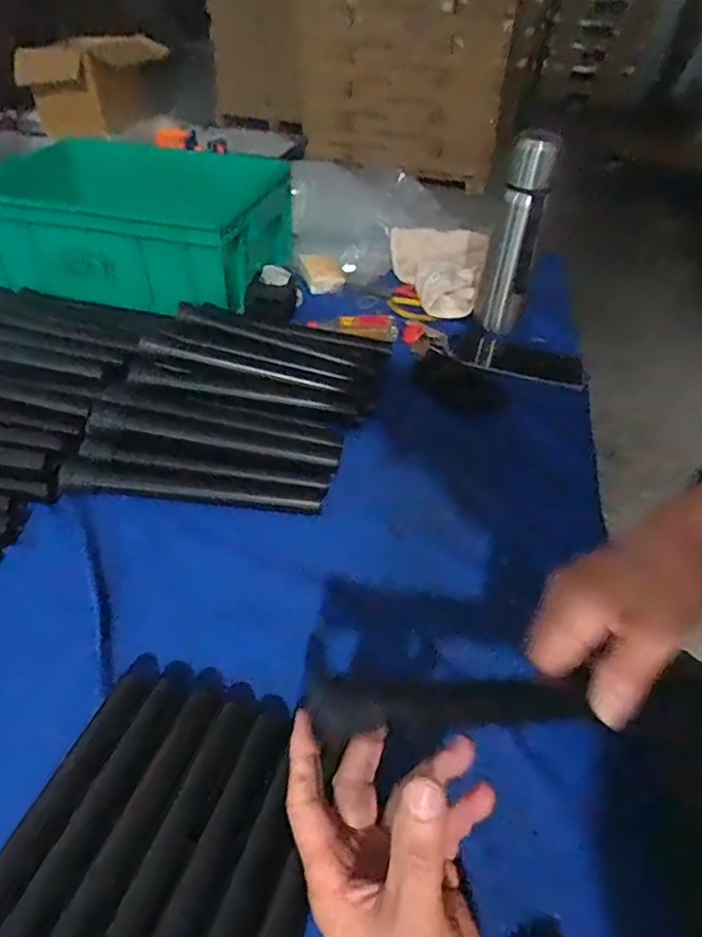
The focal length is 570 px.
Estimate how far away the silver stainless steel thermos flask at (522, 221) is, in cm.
75.1
